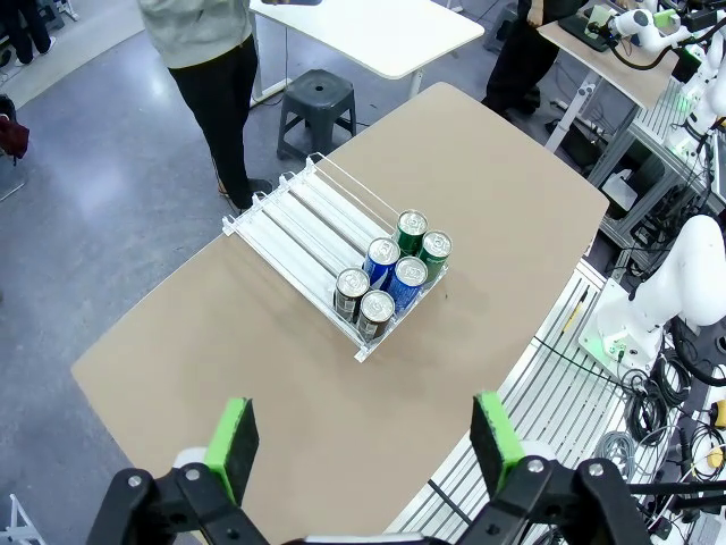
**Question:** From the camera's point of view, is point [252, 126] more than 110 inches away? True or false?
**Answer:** False.

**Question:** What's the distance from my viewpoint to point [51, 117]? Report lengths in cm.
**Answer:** 202.0 centimeters.

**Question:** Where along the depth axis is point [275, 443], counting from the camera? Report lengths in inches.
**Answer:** 24.4 inches.

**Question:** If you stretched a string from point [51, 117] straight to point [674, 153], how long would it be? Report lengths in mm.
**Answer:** 3553 millimeters.

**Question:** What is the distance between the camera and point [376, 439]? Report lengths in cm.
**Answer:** 64.2 centimeters.

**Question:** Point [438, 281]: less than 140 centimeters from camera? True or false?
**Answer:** True.

